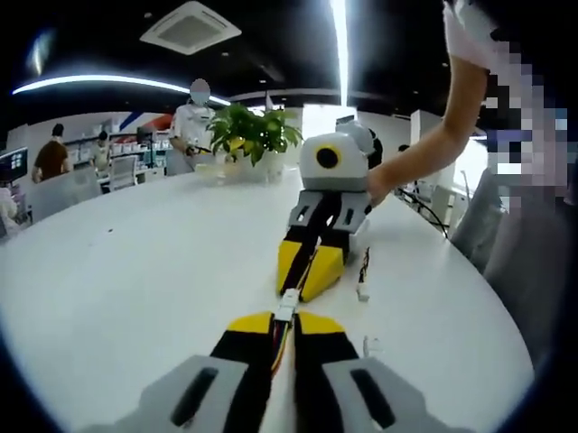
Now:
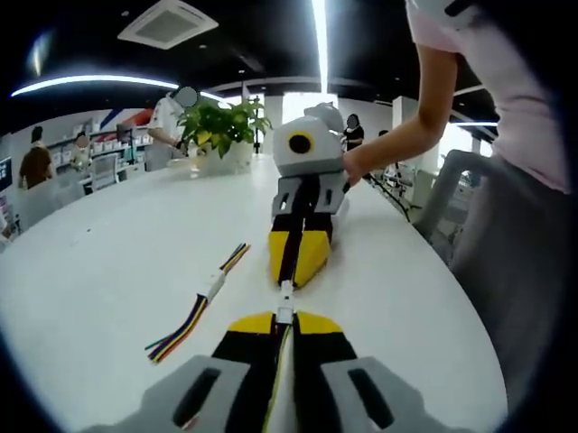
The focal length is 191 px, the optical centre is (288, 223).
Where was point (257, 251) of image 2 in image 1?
hidden
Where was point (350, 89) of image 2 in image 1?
[369, 102]
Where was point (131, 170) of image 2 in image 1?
[150, 174]
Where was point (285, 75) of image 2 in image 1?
[306, 86]
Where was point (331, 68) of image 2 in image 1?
[351, 80]
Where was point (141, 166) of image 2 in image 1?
[160, 170]
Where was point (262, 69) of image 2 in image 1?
[283, 79]
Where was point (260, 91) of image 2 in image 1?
[281, 102]
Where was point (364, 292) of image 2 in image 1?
[432, 307]
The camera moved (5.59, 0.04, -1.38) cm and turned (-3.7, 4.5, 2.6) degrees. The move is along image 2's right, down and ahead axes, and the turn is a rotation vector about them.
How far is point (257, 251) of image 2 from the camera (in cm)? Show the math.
Match in image 1: hidden, so can't triangulate
Depth by eye ≈ 21.2 cm
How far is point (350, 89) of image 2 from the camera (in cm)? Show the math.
Match in image 1: (369, 102)
Lens distortion: too large to triangulate
Depth by eye ≈ 415.8 cm
